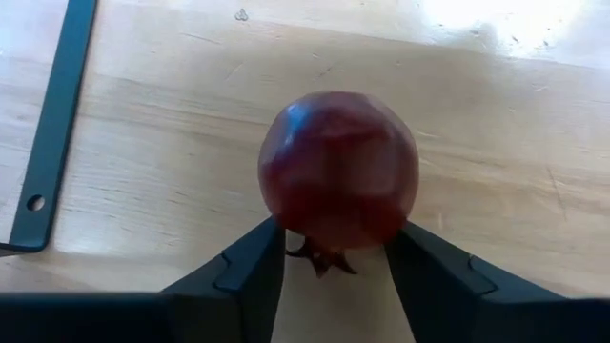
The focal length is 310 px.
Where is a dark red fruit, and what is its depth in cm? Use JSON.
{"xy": [339, 162], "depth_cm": 7.6}
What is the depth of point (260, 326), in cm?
7.1
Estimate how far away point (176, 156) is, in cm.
13.0
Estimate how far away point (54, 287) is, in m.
0.12
